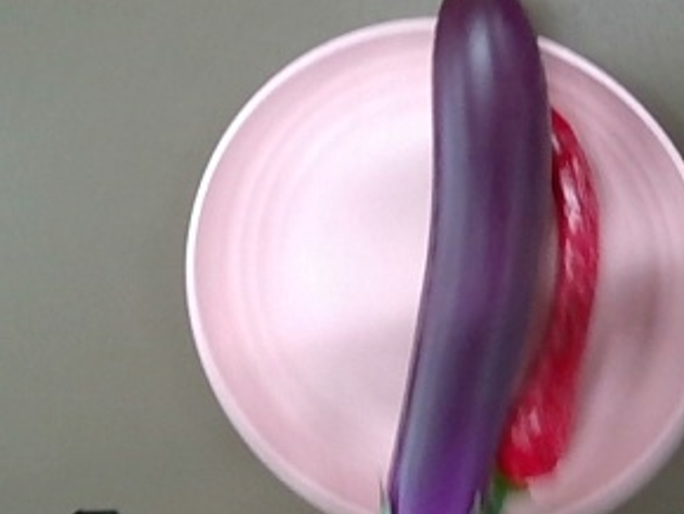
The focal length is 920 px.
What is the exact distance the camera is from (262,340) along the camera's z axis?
0.369m

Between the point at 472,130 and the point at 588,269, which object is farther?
the point at 588,269

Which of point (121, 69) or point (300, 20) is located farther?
point (121, 69)

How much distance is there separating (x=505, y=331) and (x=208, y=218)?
12.4cm

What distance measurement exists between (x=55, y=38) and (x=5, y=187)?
0.221 feet

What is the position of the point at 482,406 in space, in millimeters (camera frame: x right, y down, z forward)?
(46, 49, 301)

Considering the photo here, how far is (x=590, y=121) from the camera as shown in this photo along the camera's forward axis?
1.022ft

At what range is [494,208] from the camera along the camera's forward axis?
27.5 cm

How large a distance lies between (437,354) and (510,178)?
6.4 centimetres

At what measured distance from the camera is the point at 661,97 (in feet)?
1.040

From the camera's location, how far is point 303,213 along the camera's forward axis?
1.177 ft

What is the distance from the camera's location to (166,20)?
0.363 metres

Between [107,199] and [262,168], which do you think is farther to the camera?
[107,199]

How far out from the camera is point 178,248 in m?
0.384

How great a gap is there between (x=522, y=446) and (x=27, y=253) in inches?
8.74

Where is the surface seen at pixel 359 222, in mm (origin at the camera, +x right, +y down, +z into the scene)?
(8, -14, 355)

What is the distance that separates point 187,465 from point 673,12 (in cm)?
27.1

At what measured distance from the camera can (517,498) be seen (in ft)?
1.151

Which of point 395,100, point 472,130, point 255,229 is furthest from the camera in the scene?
point 255,229

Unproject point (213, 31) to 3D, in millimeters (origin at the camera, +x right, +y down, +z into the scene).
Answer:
(-49, -88, 359)

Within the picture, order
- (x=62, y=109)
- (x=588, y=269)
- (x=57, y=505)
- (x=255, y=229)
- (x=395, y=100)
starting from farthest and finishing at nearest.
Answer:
(x=57, y=505) > (x=62, y=109) > (x=255, y=229) > (x=395, y=100) > (x=588, y=269)

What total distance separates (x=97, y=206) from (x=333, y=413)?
12.9 cm

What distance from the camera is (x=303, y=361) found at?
37.1 cm
